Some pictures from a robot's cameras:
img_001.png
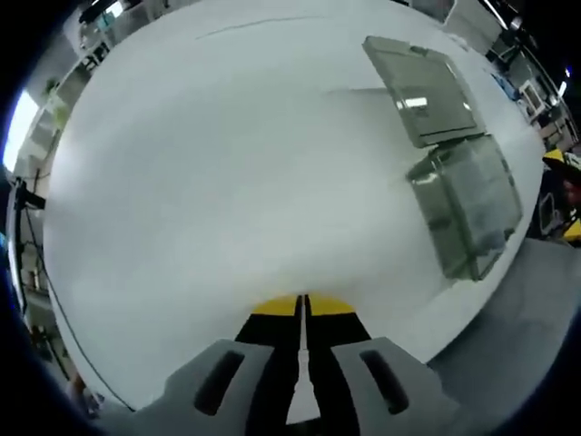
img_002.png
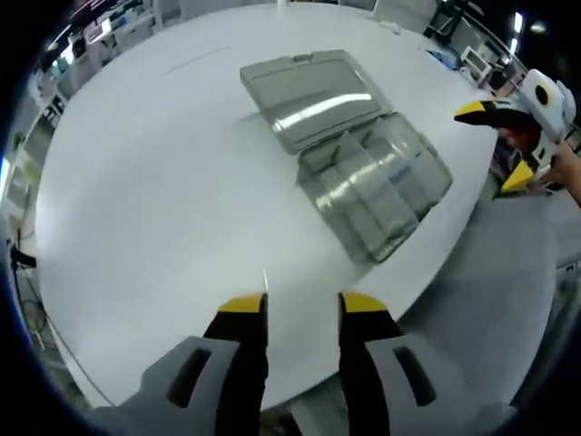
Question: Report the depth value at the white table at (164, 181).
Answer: It's roughly 7.5 inches from the lens.

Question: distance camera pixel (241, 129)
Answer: 8.8 inches or so.

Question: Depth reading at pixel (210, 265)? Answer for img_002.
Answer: The camera is 6.7 inches from pixel (210, 265).

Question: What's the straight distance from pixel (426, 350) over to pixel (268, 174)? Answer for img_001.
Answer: Somewhere around 9.1 inches.

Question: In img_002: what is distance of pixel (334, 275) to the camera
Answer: 7.1 inches from the camera.

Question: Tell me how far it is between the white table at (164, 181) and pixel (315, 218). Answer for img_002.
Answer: Looks like 7.3 inches.

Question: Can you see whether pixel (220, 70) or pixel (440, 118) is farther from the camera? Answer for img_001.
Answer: pixel (220, 70)

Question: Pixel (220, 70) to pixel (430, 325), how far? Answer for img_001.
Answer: Just about 14.9 inches.

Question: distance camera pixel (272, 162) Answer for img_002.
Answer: Pixel (272, 162) sits about 8.4 inches away.

